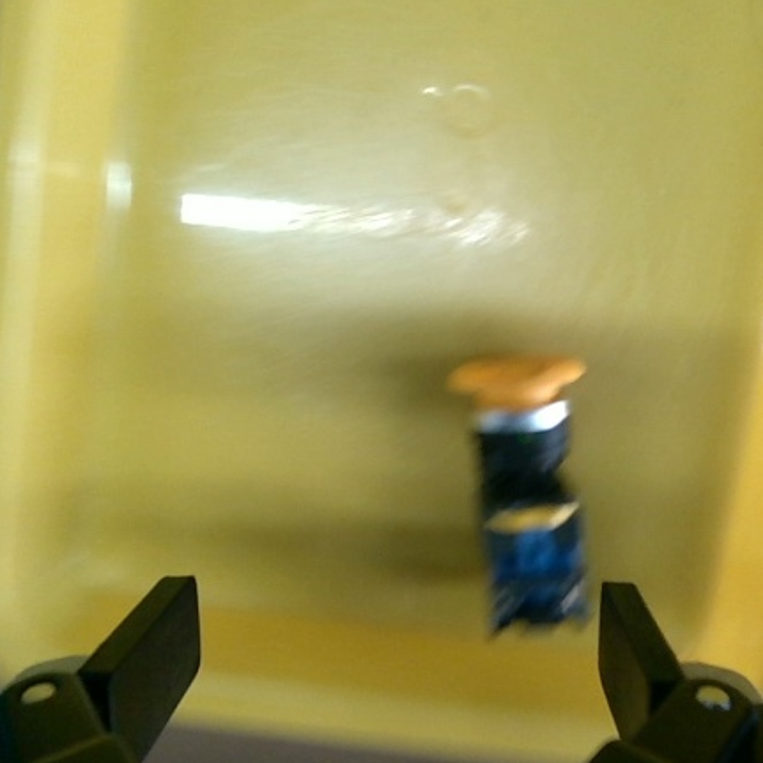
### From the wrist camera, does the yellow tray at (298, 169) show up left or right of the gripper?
Left.

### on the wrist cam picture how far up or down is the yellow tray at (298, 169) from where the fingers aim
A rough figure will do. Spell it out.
Four inches up.

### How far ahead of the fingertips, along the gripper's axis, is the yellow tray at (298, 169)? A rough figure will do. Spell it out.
Three inches.

